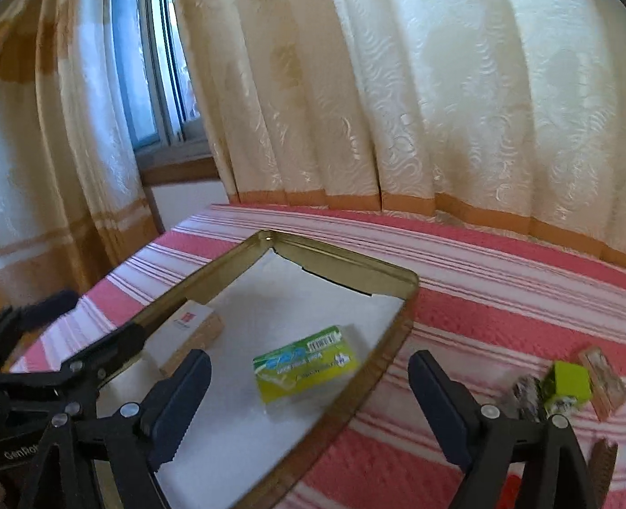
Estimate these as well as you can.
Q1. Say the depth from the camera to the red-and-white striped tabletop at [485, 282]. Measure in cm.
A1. 27.4cm.

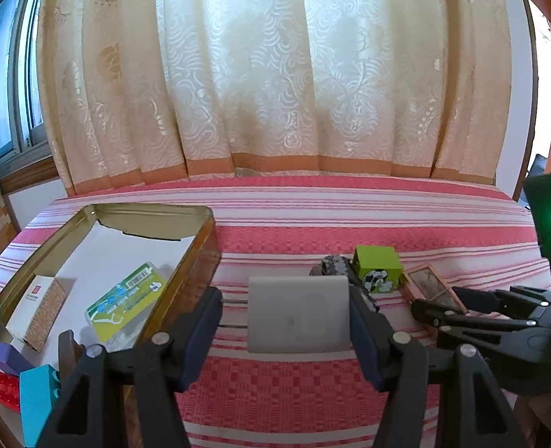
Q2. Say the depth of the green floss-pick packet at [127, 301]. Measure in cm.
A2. 14.7cm.

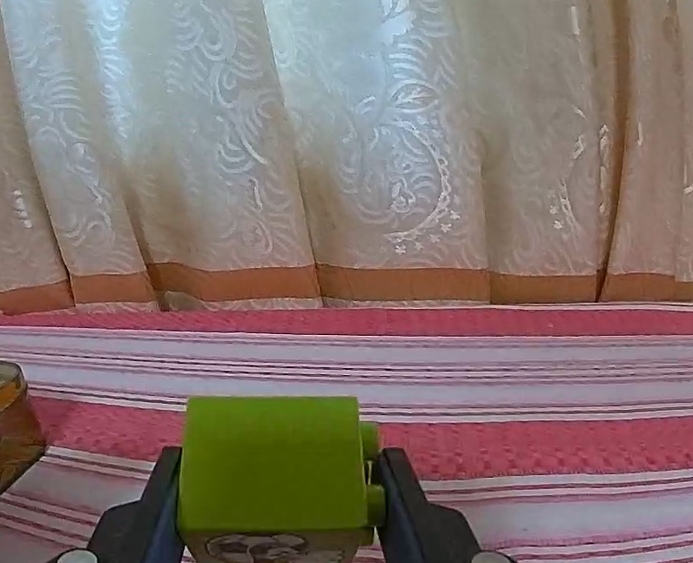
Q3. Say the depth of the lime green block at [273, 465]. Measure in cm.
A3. 10.3cm.

